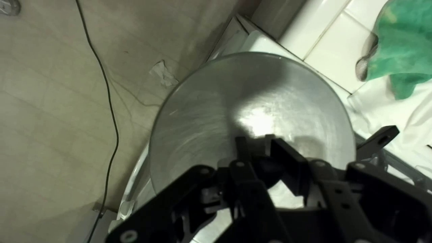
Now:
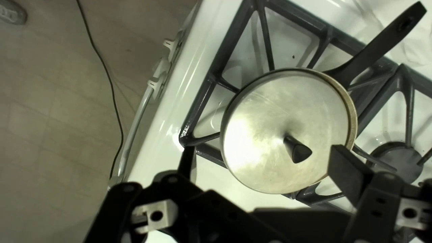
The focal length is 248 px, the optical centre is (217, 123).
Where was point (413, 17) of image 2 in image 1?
[390, 136]
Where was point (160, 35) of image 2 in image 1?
[159, 40]
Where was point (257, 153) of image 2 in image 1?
hidden
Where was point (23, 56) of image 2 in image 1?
[15, 48]
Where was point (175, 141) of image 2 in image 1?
hidden
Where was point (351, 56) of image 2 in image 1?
hidden
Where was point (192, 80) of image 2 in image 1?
hidden
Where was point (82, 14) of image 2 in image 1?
[80, 12]
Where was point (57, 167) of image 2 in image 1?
[46, 158]
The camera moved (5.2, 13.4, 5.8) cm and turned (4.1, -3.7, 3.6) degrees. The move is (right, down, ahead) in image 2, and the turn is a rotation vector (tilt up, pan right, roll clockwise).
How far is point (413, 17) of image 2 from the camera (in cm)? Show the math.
In image 1: (390, 136)
Lens distortion: small
With the camera's turn undone = (390, 136) rotated by (-4.1, 3.7, -3.6) degrees = (417, 143)
Disparity in y = 143 − 17 = 126 px
Pixels from centre = 143 − 123 = 20 px
Depth = (focal length × move down − pixels from centre × move ahead) ÷ disparity = (248 × 13.4 − 20 × 5.8) ÷ 126 = (3323.2 − 116) ÷ 126 = 3207.2 ÷ 126 = 25.5 cm
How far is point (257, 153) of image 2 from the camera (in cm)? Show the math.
In image 1: hidden, so can't triangulate
Depth by eye ≈ 31.1 cm
